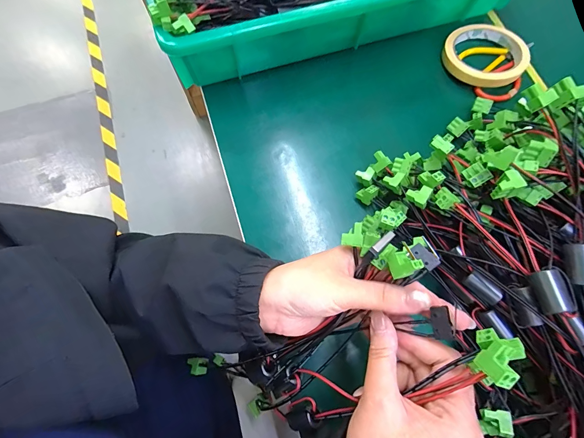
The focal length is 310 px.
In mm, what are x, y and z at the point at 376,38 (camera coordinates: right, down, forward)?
(106, -227, 387)

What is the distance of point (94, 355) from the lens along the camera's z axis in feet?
0.627

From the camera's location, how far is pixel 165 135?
1.306 metres

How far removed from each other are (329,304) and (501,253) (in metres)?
0.146

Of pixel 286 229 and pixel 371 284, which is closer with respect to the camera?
pixel 371 284

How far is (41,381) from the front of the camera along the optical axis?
0.171 metres

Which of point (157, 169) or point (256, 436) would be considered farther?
point (157, 169)

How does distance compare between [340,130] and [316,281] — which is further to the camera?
[340,130]

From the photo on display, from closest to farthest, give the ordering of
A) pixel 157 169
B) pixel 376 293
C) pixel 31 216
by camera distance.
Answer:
1. pixel 376 293
2. pixel 31 216
3. pixel 157 169

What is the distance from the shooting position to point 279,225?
320mm

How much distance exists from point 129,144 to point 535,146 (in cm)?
138.1

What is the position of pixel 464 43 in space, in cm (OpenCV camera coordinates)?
(21.9, -22.3, 39.2)

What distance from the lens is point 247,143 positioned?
0.352m

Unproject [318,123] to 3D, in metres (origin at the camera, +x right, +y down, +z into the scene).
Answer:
(0.032, -0.113, 0.366)

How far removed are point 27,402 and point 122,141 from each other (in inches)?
51.43

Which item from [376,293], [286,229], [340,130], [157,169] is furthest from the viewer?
[157,169]

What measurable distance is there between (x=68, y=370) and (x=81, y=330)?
2.2cm

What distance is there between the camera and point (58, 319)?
18.3cm

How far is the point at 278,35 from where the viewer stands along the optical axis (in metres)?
0.324

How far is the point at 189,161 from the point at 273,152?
1.020 m

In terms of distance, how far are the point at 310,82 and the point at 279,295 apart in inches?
10.92

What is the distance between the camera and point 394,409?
0.588 ft

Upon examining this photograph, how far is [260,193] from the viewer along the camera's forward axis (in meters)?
0.332
